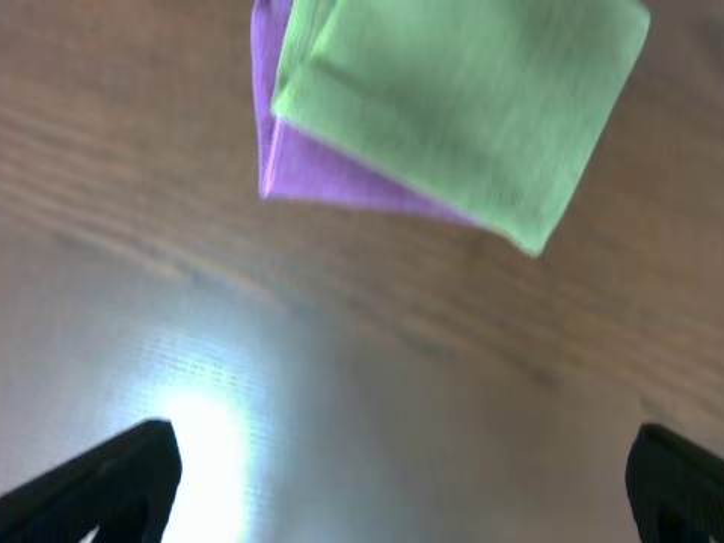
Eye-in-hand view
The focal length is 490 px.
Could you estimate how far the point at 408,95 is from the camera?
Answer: 217 millimetres
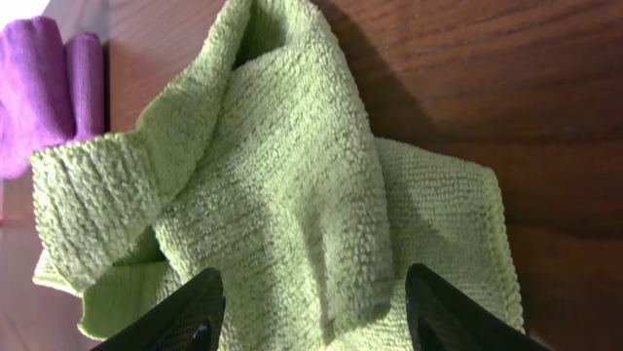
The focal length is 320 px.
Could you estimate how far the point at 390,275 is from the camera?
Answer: 92 millimetres
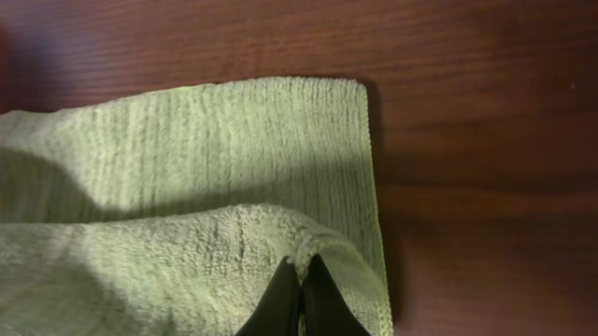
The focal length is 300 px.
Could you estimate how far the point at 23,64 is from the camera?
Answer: 254 millimetres
